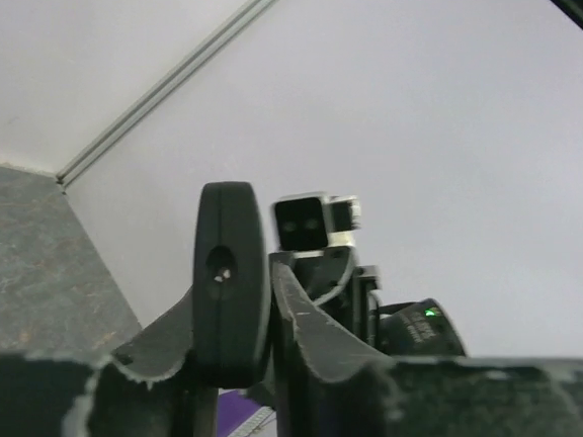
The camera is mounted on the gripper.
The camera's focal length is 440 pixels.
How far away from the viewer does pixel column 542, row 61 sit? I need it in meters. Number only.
0.770
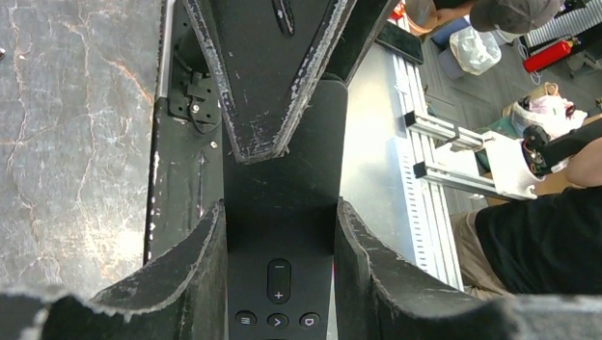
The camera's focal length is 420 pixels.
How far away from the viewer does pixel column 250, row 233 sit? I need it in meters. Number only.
0.144
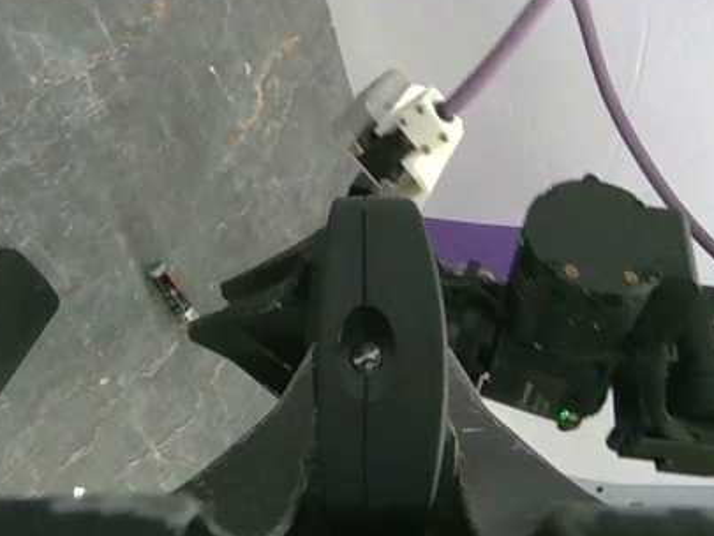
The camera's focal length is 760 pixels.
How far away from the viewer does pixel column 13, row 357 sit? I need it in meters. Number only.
0.334
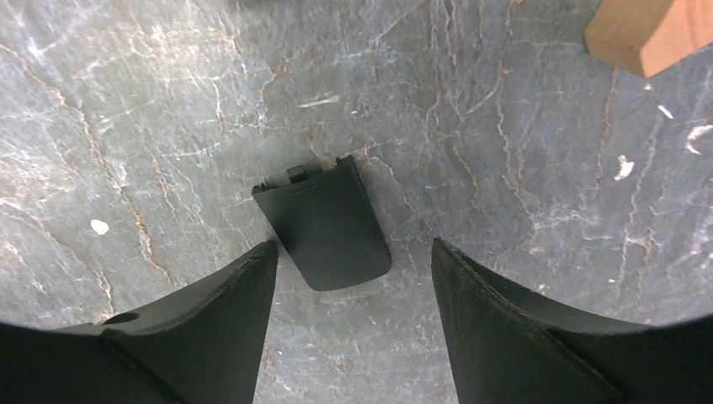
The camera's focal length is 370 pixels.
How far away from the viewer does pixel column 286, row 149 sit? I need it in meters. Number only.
0.127
